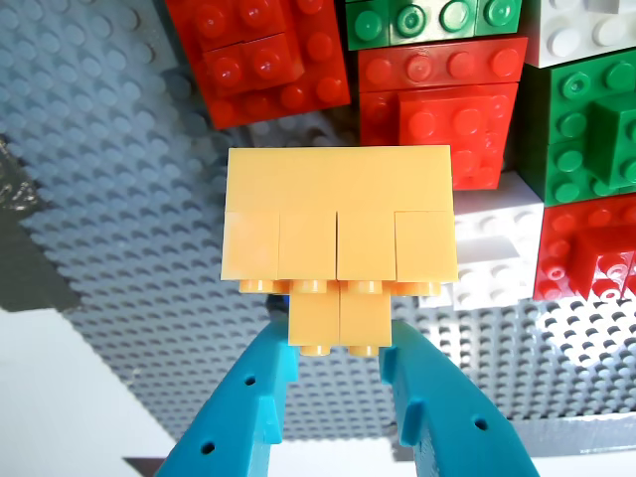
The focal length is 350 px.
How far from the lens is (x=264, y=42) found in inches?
2.27

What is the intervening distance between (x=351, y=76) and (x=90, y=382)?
0.650 ft

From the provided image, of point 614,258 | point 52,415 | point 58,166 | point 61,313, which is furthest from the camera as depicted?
point 52,415

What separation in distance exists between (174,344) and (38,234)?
0.222ft

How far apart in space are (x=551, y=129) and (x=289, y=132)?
0.200 feet

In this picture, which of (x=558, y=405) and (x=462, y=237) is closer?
(x=462, y=237)

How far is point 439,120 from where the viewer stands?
6.3 centimetres

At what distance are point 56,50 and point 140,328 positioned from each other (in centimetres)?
10.7

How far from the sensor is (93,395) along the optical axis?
0.621 ft

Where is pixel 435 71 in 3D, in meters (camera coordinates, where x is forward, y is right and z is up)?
(0.067, 0.022, 0.032)

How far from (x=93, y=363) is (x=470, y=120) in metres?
0.194

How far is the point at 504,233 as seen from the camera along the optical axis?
0.280 ft

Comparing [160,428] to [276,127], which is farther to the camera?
[160,428]

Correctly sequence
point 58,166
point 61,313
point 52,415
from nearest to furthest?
point 58,166 < point 61,313 < point 52,415

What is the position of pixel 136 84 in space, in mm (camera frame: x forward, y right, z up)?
(92, -48, 40)

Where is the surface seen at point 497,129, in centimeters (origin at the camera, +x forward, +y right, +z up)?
(7.0, 3.6, 2.1)

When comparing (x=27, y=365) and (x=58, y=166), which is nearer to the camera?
(x=58, y=166)

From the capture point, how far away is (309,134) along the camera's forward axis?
9.5 cm

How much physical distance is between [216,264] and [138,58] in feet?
0.222

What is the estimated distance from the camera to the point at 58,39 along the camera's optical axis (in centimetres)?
8.7

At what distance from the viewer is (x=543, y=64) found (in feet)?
0.211

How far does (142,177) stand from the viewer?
0.353 ft

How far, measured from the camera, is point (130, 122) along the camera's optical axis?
0.098 m
